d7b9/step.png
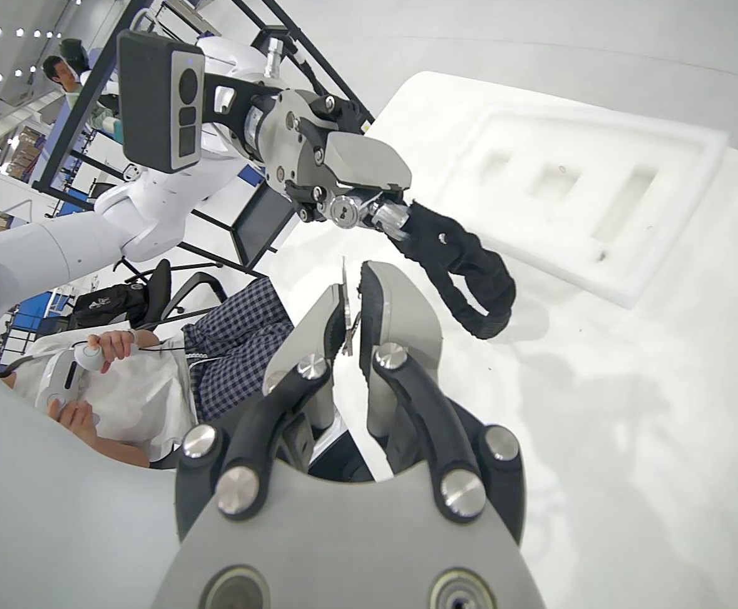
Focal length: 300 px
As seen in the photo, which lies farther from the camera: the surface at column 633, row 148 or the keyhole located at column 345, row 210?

the surface at column 633, row 148

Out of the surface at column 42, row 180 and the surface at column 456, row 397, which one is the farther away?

the surface at column 42, row 180

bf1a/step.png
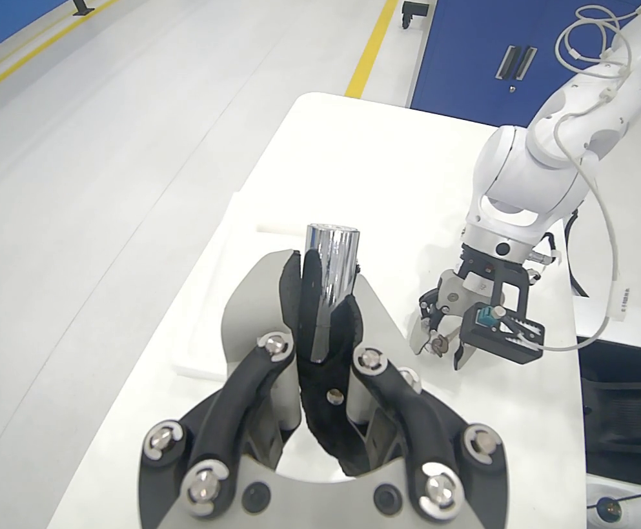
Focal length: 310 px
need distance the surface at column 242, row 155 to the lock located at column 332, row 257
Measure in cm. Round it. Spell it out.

one hundred sixty-two centimetres

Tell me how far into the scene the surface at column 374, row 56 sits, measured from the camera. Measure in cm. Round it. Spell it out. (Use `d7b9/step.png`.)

one hundred eighty-one centimetres

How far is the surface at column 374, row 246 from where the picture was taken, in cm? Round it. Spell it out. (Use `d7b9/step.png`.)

fifty-seven centimetres

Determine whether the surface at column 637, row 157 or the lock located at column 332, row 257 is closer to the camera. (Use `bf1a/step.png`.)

the lock located at column 332, row 257

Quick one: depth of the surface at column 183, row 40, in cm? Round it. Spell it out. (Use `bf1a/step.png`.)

two hundred twenty-six centimetres

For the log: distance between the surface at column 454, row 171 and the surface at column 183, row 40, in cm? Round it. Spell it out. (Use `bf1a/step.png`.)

two hundred fifty-one centimetres

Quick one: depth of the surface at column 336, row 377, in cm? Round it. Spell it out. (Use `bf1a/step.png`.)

eleven centimetres

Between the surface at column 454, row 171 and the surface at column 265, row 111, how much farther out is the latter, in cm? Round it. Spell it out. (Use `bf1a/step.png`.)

one hundred fifteen centimetres

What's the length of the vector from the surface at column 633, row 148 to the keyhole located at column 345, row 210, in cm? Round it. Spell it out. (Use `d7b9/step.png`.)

thirty-eight centimetres

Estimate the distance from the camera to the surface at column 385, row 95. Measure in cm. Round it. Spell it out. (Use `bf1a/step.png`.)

one hundred eighty-nine centimetres

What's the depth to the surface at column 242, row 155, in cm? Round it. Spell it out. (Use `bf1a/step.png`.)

one hundred fifty-eight centimetres

